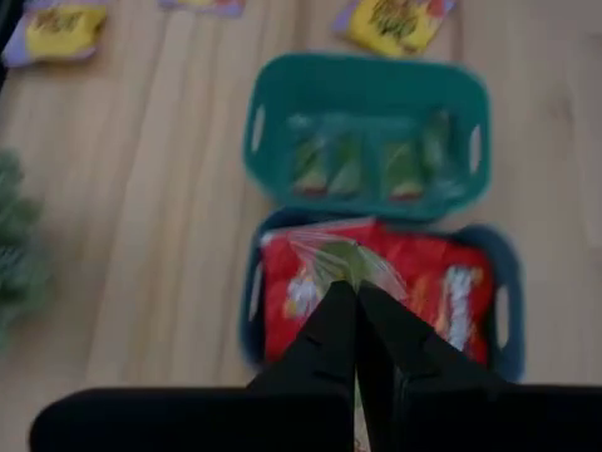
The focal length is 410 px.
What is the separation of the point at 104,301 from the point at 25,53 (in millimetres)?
223

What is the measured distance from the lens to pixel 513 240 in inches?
11.33

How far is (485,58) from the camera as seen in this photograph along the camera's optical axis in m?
0.335

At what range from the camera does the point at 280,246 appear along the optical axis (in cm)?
24.2

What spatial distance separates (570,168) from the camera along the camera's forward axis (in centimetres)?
30.2

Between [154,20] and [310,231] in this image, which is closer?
[310,231]

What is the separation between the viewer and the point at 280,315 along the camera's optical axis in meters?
0.232

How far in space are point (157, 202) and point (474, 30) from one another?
0.986ft

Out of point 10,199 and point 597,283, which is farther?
point 597,283

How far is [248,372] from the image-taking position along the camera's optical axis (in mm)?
272

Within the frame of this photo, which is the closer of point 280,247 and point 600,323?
point 280,247

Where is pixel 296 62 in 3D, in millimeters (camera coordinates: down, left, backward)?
(-111, 3, -277)

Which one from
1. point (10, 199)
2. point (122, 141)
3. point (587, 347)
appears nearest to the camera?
point (10, 199)

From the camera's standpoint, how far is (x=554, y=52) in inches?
13.12

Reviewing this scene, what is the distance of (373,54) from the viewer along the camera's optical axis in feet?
1.126

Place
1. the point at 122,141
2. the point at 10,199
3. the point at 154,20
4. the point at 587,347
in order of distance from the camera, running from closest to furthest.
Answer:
1. the point at 10,199
2. the point at 587,347
3. the point at 122,141
4. the point at 154,20

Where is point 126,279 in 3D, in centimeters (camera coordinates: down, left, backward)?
(3.9, 12.7, -29.6)

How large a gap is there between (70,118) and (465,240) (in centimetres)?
32.3

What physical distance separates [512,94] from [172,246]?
293mm

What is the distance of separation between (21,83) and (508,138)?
40.9cm

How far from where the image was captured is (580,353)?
262 millimetres

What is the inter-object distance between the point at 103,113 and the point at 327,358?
342 millimetres

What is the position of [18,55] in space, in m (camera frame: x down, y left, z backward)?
(-0.142, 0.237, -0.342)
